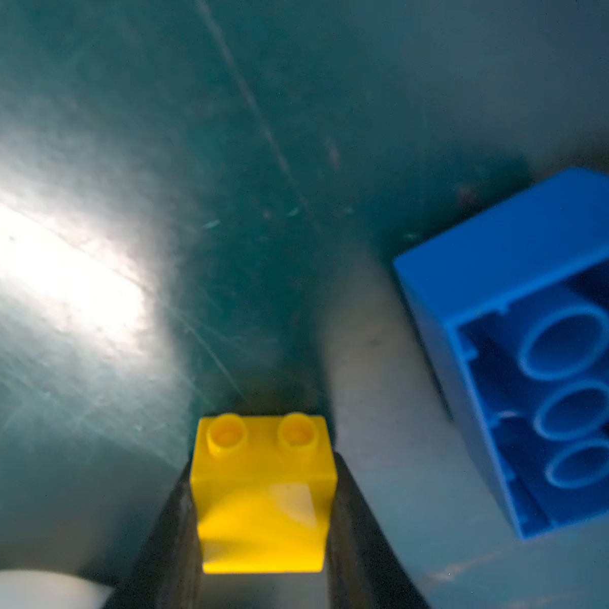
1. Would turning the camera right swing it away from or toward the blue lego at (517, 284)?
Toward
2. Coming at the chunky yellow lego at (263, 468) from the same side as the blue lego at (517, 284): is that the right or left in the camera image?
Right
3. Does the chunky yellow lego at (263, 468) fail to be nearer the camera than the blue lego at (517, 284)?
Yes
